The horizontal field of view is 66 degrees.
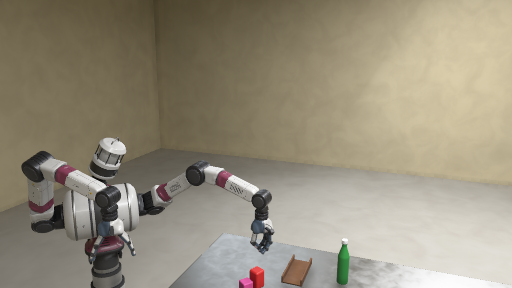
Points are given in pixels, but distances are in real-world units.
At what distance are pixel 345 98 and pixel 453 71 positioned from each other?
158.7 centimetres

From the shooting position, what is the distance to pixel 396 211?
482.5cm

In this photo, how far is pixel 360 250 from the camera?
388.2 centimetres

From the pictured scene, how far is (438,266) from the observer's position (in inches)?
141.98

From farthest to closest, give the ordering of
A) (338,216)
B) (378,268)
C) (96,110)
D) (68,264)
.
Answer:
(96,110) > (338,216) > (68,264) > (378,268)

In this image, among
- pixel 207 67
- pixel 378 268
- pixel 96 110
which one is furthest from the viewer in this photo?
pixel 207 67

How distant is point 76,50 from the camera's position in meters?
5.585

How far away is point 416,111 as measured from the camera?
236.18 inches

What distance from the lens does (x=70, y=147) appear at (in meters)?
5.640

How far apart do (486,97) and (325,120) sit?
2340 millimetres

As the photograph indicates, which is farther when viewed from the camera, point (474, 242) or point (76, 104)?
point (76, 104)

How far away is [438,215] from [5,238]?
15.826 feet

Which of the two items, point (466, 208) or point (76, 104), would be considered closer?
point (466, 208)

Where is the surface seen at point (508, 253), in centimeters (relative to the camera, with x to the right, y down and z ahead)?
(246.8, 107.0, 384.7)

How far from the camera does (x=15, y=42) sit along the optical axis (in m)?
4.704

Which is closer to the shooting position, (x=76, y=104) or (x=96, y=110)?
(x=76, y=104)

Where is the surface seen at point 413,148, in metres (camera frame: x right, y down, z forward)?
(2.454, 0.070, 6.132)

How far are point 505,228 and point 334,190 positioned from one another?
6.723 ft

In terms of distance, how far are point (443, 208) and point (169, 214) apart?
11.111 feet

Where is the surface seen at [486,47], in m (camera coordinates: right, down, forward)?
(3.221, -1.348, 5.498)

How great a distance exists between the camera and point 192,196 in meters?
5.261

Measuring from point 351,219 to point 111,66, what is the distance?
14.314ft

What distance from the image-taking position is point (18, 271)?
136.77 inches
